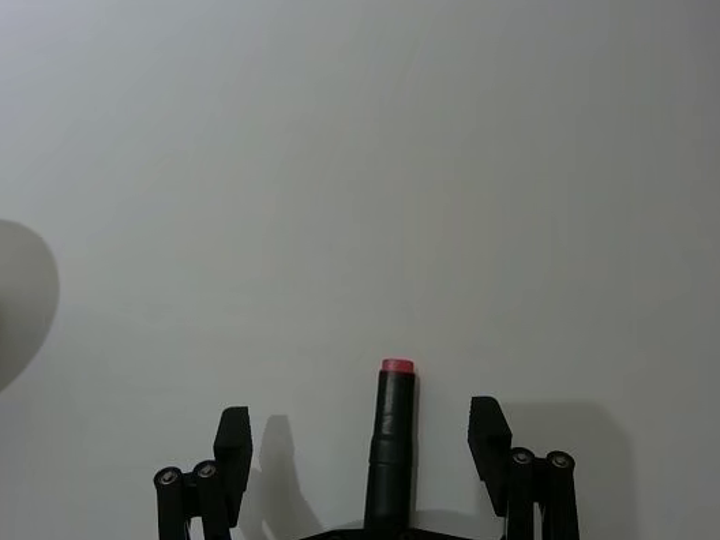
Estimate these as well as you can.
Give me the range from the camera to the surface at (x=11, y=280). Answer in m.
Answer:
0.246 meters.
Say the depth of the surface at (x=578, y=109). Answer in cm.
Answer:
25.7 centimeters.
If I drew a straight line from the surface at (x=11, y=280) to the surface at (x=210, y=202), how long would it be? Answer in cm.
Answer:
9.9 centimeters.
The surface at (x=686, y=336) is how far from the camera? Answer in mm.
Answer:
214 millimeters.
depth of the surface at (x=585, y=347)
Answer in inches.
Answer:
8.5 inches.
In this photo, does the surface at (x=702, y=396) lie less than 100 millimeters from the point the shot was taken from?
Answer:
Nope.
